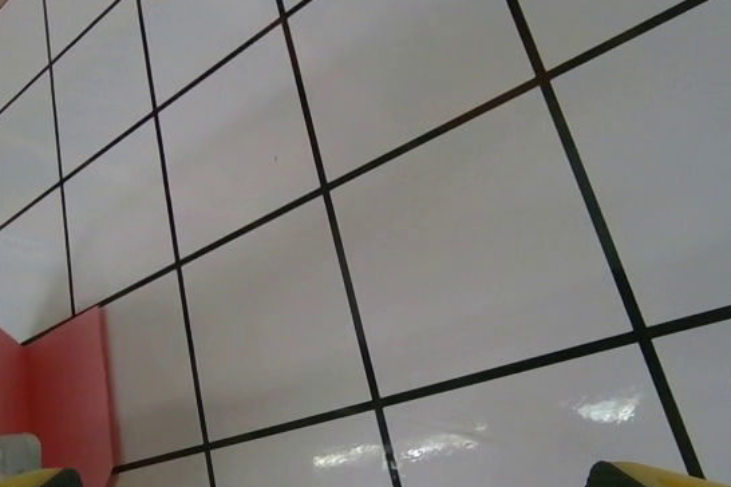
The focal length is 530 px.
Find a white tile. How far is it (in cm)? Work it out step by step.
Position in the image: (478, 266)
Opposite edges: (352, 273), (584, 210)
Size in the image = sqrt((584 - 352)^2 + (273 - 210)^2) = 240 px
True size: about 9.4 cm
Depth = focal length * true size / size in the image = 530 * 9.4 / 240 = 20.8 cm
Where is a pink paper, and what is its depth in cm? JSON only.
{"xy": [44, 390], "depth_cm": 34.9}
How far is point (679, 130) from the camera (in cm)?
17.1
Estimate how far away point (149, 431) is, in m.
0.291
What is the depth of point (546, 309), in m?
0.187
